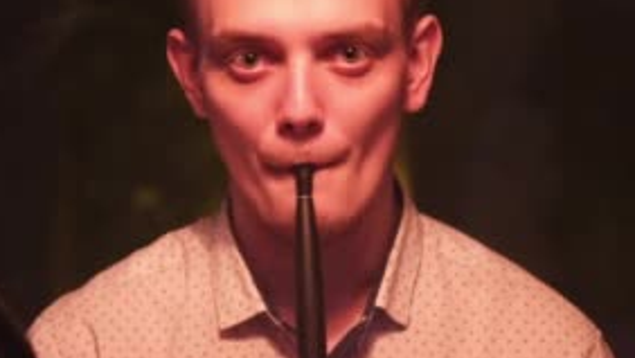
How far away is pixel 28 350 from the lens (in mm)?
845

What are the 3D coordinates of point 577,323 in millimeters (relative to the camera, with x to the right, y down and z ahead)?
(315, 175, 1845)

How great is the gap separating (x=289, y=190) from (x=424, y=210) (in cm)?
90

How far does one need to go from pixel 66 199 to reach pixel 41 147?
4.0 inches

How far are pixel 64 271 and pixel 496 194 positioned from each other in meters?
0.77

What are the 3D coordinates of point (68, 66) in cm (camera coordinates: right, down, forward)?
(-44, -20, 265)

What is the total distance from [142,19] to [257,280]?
940mm

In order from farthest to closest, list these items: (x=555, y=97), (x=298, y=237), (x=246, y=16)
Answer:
1. (x=555, y=97)
2. (x=246, y=16)
3. (x=298, y=237)

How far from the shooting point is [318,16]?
171cm

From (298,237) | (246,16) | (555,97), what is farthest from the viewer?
(555,97)

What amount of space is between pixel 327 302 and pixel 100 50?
0.99m

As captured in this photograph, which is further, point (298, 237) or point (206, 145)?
point (206, 145)

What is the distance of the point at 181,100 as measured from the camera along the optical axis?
2630 millimetres

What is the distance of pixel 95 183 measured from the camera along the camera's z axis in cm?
264

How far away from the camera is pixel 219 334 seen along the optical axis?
1841 millimetres

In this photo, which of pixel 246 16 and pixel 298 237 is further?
pixel 246 16

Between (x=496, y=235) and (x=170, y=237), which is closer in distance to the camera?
(x=170, y=237)

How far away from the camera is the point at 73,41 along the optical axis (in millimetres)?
2654

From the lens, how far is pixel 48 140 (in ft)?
8.70

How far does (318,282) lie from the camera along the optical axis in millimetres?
1394

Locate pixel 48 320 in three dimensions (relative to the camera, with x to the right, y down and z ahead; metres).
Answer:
(-0.33, 0.18, 1.86)

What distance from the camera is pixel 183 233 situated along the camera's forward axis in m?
1.93

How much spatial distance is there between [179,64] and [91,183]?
83 cm
